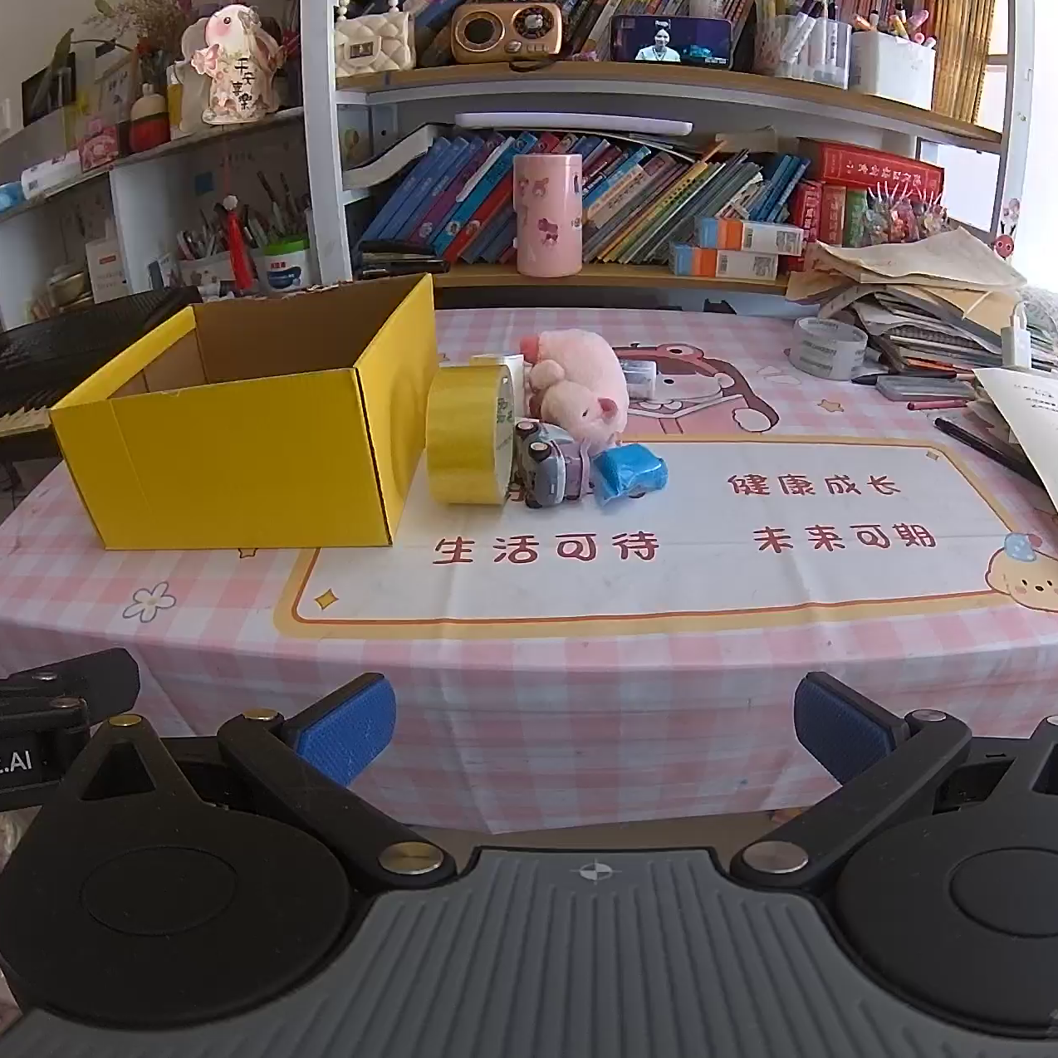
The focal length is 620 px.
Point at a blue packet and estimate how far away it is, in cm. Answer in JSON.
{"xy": [631, 471], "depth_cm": 40.4}
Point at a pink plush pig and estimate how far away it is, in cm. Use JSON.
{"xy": [575, 377], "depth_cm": 43.6}
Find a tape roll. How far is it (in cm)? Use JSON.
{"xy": [470, 407], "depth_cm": 35.5}
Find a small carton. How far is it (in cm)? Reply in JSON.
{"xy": [257, 422], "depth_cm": 30.5}
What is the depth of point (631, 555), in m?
0.37
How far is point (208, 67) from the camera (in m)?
0.49
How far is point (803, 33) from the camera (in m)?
0.54
